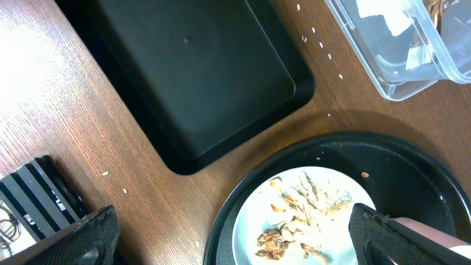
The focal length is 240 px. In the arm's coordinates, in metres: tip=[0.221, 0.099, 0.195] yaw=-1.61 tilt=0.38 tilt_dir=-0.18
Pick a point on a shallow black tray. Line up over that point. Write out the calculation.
Shallow black tray: pixel (413, 188)
Spot straight below the gripper: (226, 149)
Offset right in the picture ~ 0.250 m
Offset up in the picture ~ -0.054 m
Picture right, in the arm's axes = (cos(yaw), sin(yaw)) = (cos(-1.61), sin(-1.61)) = (-0.039, -0.999)
Picture up, in the arm's axes = (-sin(yaw), cos(yaw)) = (0.999, -0.039)
Move = offset right * picture right + offset up * picture up = 0.250 * (-0.039, -0.999) + (-0.054) * (0.999, -0.039) = (-0.064, -0.248) m
New position = tip + move = (0.221, 0.099) + (-0.064, -0.248) = (0.157, -0.149) m
Length of the move = sqrt((-0.064)**2 + (-0.248)**2) = 0.256 m
Lined up already (within 0.02 m)? 0.256 >= 0.02, so no
